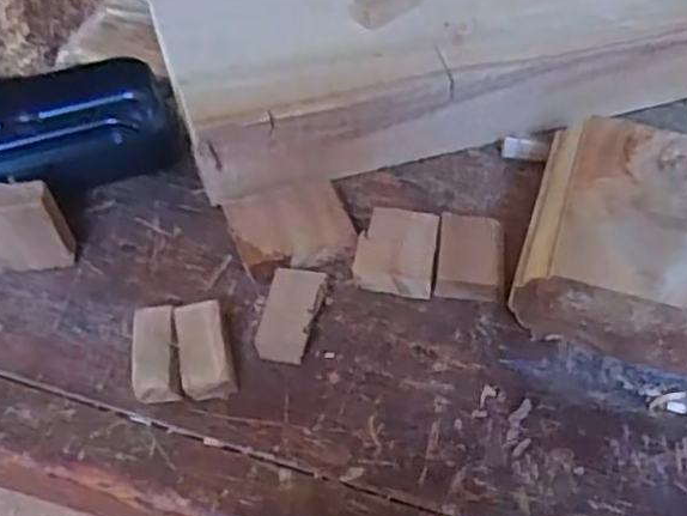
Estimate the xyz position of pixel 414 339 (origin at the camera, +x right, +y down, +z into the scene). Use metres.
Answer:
(0.026, 0.029, 0.266)

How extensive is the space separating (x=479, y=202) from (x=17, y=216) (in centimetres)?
17.0

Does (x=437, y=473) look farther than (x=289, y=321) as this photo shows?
No

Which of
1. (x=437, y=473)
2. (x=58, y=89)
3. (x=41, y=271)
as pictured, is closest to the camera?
(x=437, y=473)

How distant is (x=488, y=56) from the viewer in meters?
0.31

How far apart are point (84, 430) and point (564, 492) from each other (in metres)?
0.16

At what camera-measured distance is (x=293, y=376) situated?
258 mm

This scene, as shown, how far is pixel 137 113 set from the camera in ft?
1.09

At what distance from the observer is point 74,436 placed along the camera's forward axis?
247 mm

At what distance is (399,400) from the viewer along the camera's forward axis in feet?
0.82

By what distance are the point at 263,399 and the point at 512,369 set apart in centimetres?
8.7

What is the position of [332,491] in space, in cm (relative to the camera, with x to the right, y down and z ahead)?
(-0.4, 7.4, 23.1)

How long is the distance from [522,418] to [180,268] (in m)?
0.14

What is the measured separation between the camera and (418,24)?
325mm

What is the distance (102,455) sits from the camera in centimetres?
24.3

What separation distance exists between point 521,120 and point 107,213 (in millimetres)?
176

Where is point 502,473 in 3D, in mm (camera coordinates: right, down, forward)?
(51, 70, 232)

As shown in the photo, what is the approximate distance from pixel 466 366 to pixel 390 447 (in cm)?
4.1

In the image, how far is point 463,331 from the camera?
0.27m

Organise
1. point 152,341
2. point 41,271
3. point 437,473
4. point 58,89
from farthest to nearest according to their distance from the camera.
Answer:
point 58,89, point 41,271, point 152,341, point 437,473

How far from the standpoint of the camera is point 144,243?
29.9 centimetres

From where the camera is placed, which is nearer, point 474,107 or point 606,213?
point 606,213

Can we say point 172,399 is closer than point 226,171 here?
Yes
